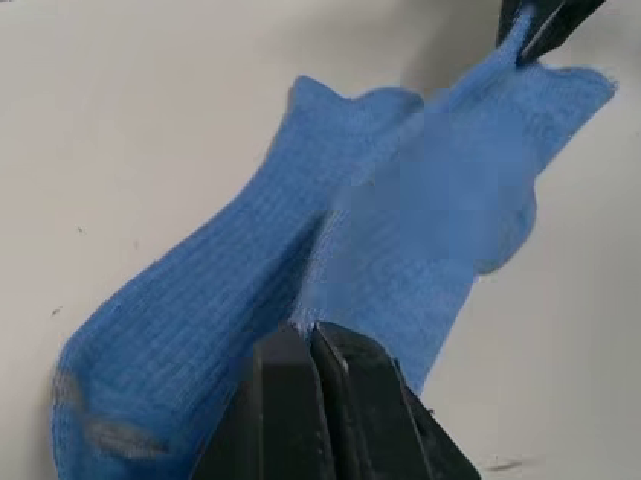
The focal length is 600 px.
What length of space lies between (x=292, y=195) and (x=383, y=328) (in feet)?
0.216

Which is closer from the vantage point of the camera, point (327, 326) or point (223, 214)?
point (327, 326)

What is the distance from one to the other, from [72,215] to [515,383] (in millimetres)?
142

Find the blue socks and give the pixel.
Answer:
(376,238)

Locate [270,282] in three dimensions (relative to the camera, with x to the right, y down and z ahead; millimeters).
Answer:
(-15, 13, 178)

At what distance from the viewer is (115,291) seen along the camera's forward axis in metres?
0.161

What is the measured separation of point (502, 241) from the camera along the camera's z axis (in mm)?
212

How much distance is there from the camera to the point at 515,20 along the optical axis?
0.670ft

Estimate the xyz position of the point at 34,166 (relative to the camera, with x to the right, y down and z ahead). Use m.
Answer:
(-0.091, -0.023, 0.186)

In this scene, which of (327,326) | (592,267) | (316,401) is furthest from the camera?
(592,267)

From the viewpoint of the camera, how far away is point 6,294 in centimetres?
15.3

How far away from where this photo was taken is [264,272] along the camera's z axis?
0.180m

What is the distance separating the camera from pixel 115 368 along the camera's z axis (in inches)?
5.70

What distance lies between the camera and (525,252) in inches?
9.04

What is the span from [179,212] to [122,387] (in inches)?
2.58

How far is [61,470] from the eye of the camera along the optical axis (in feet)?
0.407

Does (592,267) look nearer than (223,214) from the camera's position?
No

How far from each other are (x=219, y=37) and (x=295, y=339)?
21.1cm
